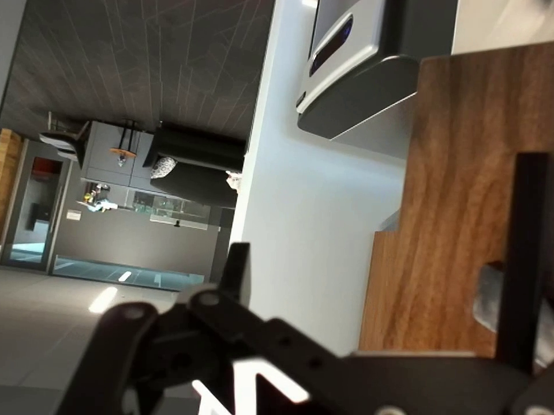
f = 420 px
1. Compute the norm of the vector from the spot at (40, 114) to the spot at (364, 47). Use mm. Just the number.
6372
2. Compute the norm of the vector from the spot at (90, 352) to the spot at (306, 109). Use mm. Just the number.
694
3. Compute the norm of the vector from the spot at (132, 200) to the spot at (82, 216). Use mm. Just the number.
1060
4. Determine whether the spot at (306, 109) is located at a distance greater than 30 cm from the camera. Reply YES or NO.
YES
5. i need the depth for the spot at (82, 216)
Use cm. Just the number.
697.5
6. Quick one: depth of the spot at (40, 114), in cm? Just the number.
584.8
